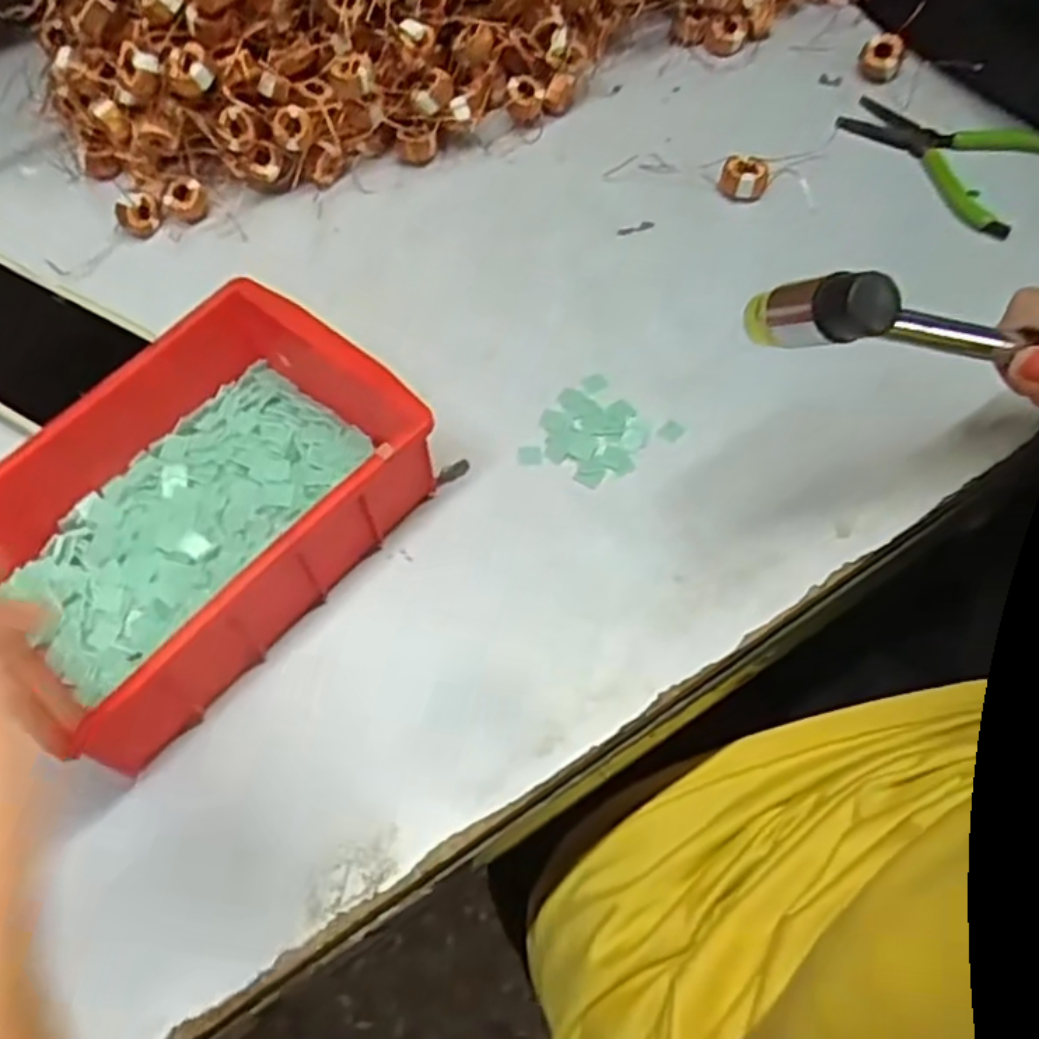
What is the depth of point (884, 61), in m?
0.533
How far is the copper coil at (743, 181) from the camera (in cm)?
50.4
